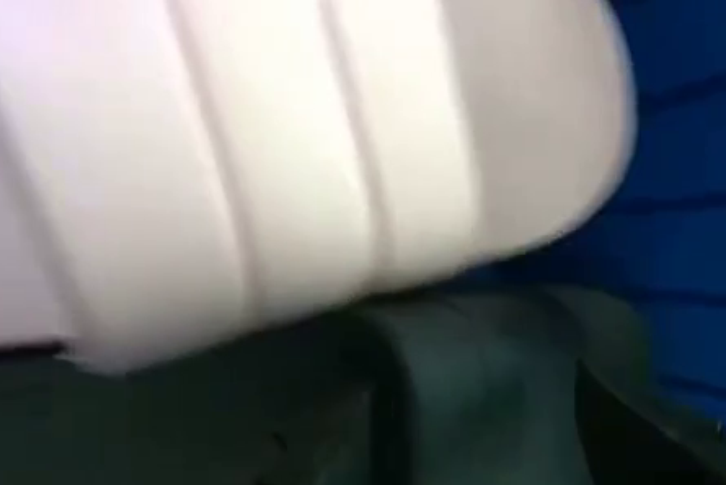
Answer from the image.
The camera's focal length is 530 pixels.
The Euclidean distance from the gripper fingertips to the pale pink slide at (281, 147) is 6cm.
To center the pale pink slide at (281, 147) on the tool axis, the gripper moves 4cm to the left and 5cm up.
